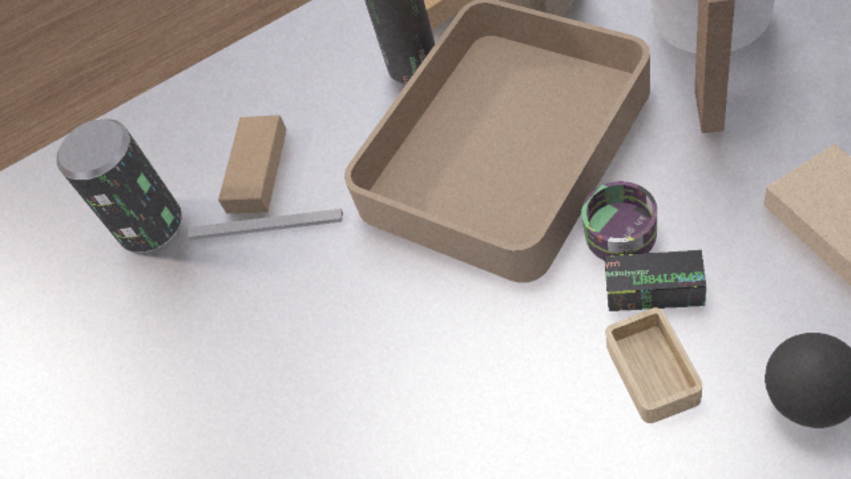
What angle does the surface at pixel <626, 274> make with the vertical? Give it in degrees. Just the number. 90
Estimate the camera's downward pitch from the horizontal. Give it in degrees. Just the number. 54
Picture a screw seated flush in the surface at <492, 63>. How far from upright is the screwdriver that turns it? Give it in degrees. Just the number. 0
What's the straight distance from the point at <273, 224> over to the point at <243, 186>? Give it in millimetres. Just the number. 46
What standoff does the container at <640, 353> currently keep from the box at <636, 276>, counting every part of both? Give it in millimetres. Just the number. 13
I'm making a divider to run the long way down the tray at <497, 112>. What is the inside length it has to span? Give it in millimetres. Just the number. 238
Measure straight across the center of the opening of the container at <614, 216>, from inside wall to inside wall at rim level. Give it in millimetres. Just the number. 53
